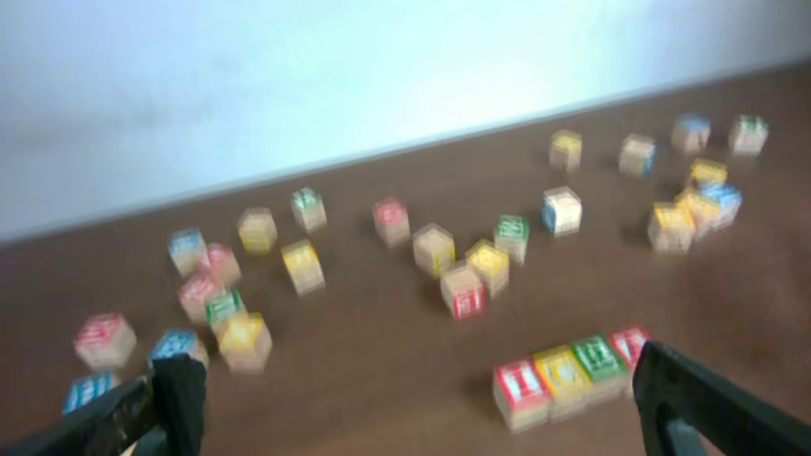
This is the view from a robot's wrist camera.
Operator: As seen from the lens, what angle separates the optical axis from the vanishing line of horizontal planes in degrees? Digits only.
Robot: 38
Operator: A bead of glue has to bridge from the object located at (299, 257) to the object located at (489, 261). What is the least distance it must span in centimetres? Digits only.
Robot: 15.0
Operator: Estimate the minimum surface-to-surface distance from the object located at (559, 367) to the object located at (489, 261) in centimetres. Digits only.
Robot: 7.4
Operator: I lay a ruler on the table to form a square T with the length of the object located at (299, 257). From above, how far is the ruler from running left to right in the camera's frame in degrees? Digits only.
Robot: 21
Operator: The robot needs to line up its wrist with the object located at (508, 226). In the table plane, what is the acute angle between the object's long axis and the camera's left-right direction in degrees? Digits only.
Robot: 78
